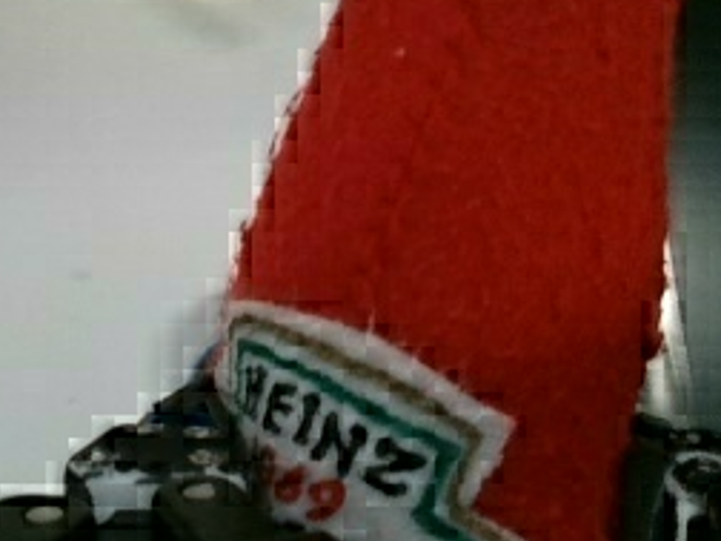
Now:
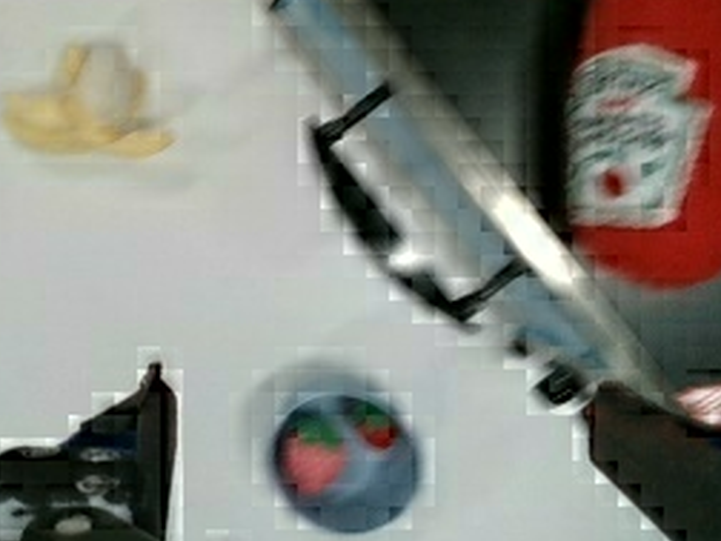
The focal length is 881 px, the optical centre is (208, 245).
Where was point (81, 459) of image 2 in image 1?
on the gripper
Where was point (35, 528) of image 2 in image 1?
on the gripper
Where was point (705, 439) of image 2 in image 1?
on the gripper
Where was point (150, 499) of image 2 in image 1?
on the gripper
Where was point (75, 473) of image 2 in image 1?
on the gripper
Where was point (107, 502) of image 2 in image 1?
on the gripper
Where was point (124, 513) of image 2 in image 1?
on the gripper
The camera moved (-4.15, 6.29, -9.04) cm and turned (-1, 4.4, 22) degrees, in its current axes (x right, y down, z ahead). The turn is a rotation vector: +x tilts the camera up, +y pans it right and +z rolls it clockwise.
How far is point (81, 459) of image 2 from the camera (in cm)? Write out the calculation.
Match in image 1: it moves with the camera, so can't triangulate
Estimated depth ≈ 12.3 cm
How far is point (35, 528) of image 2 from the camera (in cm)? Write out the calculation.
Match in image 1: it moves with the camera, so can't triangulate
Estimated depth ≈ 10.2 cm
